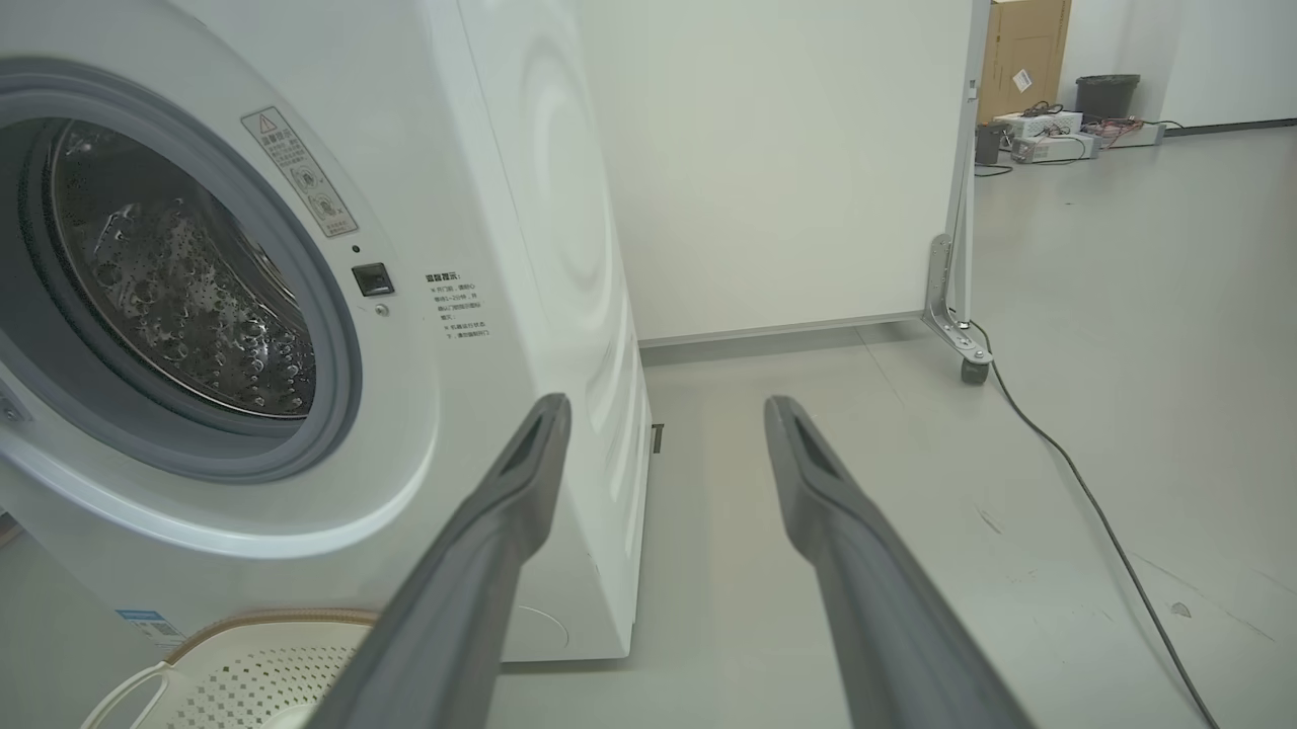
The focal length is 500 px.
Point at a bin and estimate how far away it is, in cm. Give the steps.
Pixel: (1104, 96)
Edge pixels: (1076, 100), (1132, 98)
Apparent span = √((1132 − 1076)² + (100 − 98)²) = 56 px
Physical span ≈ 29.2 cm
Depth = focal length × physical span ÷ apparent span = 500 × 29.2 ÷ 56 = 260.7 cm
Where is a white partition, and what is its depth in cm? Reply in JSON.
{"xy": [790, 161], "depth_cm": 83.8}
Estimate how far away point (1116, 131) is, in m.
2.323
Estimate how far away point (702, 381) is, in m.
1.095
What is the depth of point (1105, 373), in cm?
86.1
